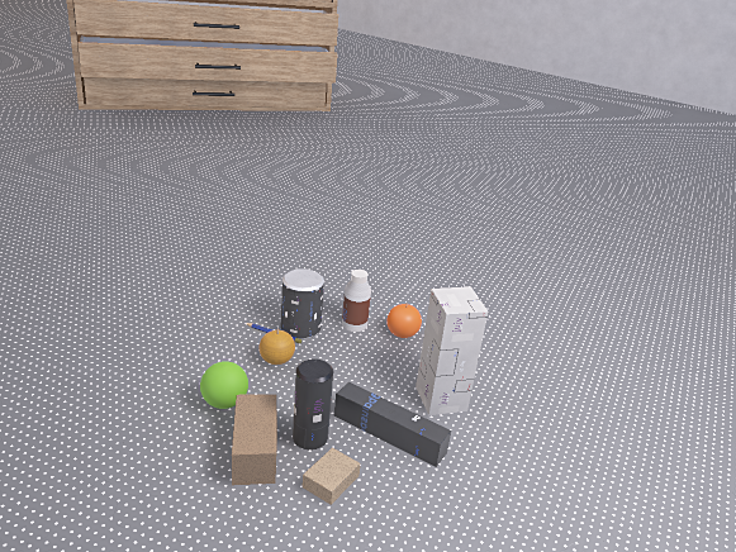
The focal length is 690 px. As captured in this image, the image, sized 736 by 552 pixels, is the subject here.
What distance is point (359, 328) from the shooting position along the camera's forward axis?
4.271 ft

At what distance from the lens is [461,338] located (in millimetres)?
1049

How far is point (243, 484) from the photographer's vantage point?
0.964 metres

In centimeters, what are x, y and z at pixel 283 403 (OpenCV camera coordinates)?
(-13.5, 20.4, 111.6)

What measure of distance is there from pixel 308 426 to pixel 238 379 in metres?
0.140

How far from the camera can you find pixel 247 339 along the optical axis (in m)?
1.254

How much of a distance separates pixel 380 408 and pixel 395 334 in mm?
251

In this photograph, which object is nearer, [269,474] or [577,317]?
[269,474]

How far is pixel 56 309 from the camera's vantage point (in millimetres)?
1285

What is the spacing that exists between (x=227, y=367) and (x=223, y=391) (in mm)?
37

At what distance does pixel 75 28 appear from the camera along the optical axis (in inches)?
83.14

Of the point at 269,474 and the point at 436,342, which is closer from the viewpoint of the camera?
the point at 269,474

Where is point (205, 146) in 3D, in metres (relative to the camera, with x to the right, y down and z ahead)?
(-0.477, -0.384, 2.062)

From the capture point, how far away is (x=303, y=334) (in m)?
1.261

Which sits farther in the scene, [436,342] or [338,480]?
[436,342]

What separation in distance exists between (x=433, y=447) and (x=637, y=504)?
30.9 centimetres

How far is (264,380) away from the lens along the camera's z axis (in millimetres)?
1161
